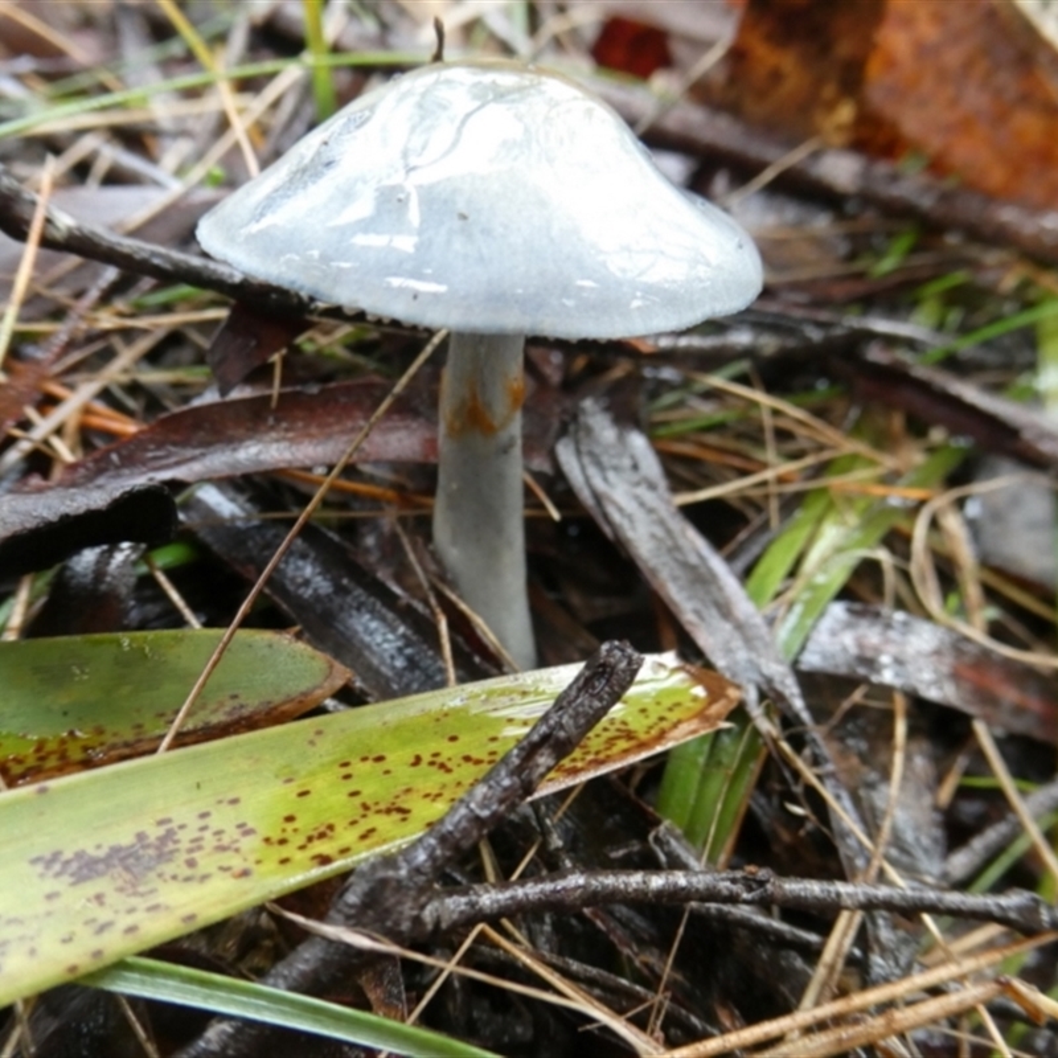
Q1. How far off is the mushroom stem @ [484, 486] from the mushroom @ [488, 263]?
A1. 32 mm

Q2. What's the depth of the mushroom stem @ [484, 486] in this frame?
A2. 135 mm

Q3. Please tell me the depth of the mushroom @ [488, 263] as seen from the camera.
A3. 106 mm

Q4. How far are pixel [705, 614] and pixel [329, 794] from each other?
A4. 48 mm

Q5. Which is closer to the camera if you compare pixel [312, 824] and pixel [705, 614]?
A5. pixel [312, 824]

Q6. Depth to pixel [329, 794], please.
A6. 107 mm

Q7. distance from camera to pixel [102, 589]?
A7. 125 mm

